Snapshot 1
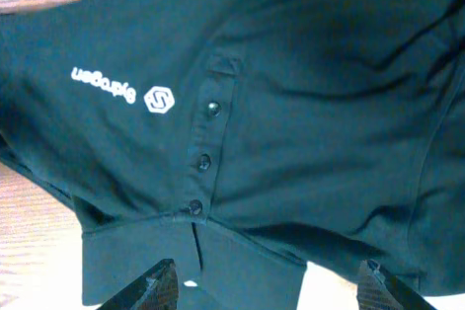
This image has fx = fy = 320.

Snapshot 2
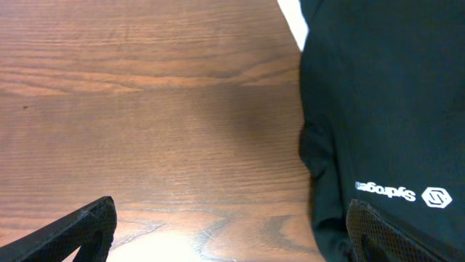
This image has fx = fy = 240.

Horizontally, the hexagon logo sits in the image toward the right.
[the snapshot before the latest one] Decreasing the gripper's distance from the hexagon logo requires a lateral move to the left.
